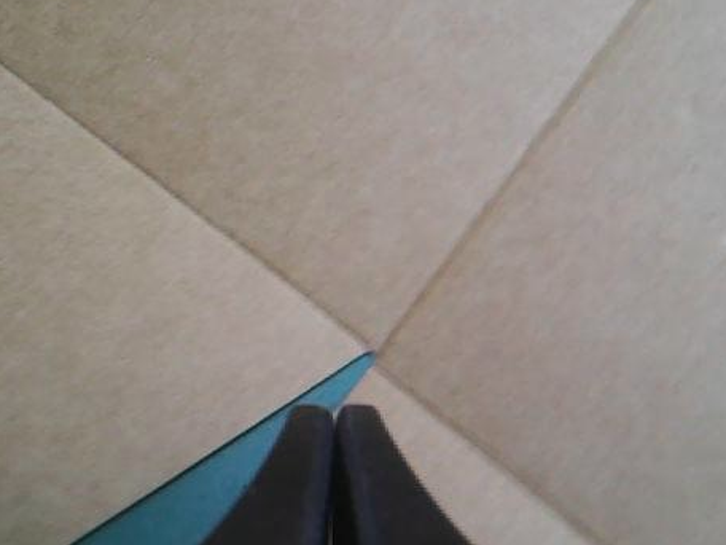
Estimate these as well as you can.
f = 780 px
The camera sees point (45,317) at a depth of 215 mm.
The real-world distance between point (45,317) and point (179,381) is approximately 44 mm.
The distance from the camera to point (338,319) is 211 mm.
Point (118,247) has a depth from the camera of 221 mm.
In this image, the depth of point (158,521) is roughly 198 mm.
Seen from the camera, point (179,381) lies at a depth of 206 mm.
The distance from the camera to point (398,427) is 205 mm.
